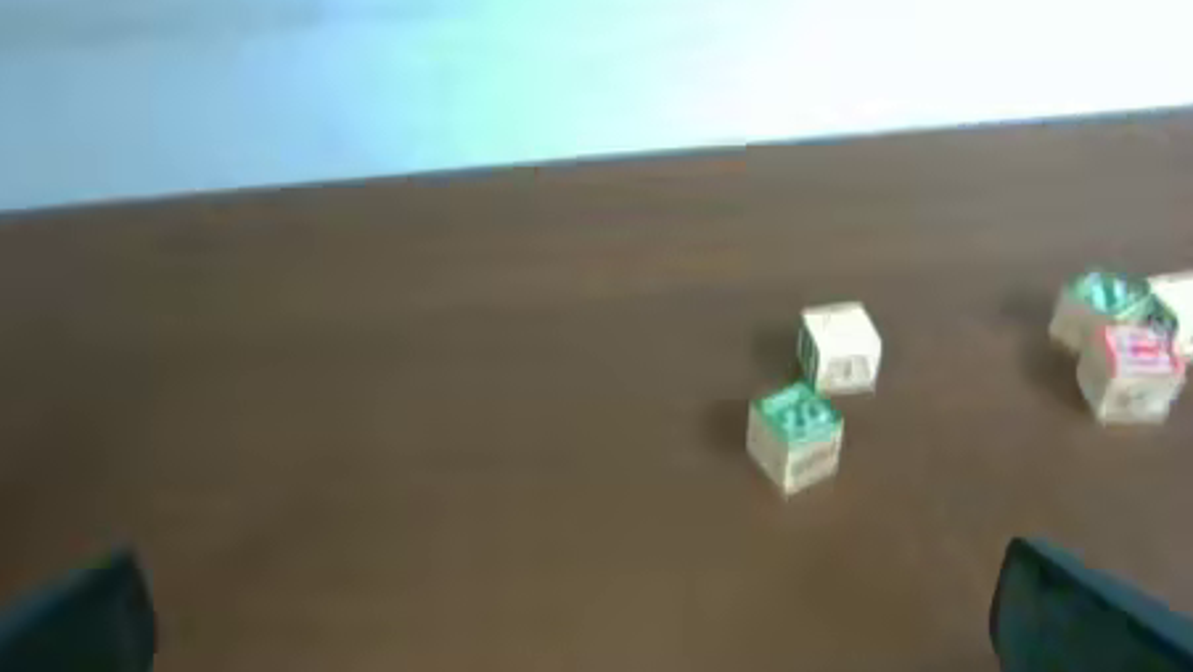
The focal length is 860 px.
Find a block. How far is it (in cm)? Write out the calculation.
Pixel: (792, 416)
Opposite edges: (775, 392), (816, 481)
Apparent span = √((816 - 775)² + (481 - 392)²) = 98 px
Real span ≈ 4.3 cm
Depth = focal length · real span / apparent span = 860 · 4.3 / 98 = 37.7 cm
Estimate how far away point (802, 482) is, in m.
0.379
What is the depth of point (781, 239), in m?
0.519
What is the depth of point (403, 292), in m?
0.509
